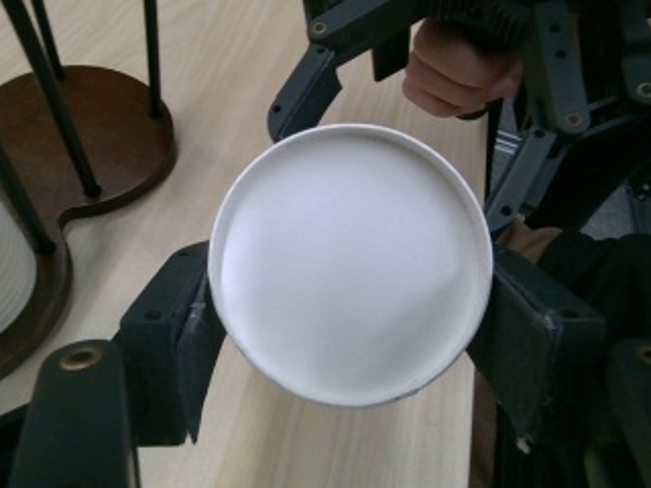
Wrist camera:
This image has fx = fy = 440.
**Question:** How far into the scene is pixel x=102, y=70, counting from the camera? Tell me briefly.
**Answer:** Pixel x=102, y=70 has a depth from the camera of 264 mm.

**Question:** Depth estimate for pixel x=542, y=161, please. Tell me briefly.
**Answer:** The camera is separated from pixel x=542, y=161 by 142 mm.

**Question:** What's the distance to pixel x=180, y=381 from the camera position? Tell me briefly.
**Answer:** Measured from the camera, pixel x=180, y=381 is 70 mm away.

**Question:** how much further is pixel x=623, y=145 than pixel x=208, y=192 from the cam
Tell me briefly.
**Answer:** Relative to pixel x=208, y=192, pixel x=623, y=145 is further back by 149 mm.

